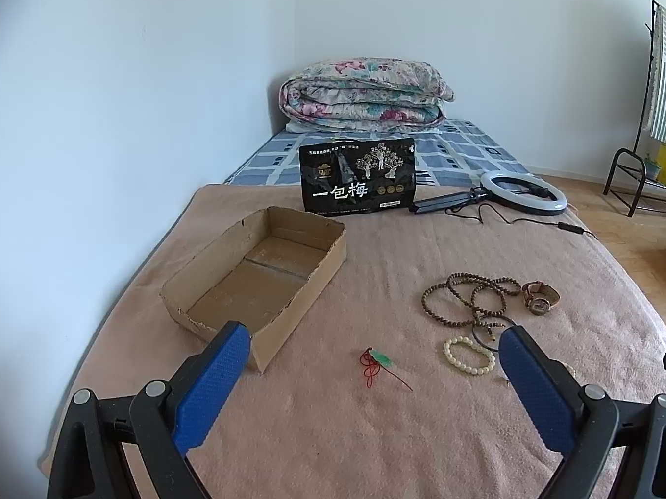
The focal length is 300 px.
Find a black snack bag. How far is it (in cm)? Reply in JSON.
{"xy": [346, 177], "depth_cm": 59.0}
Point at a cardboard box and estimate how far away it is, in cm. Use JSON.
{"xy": [262, 274], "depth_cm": 45.0}
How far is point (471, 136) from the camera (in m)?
1.32
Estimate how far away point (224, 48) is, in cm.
68.9
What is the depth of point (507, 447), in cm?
23.6
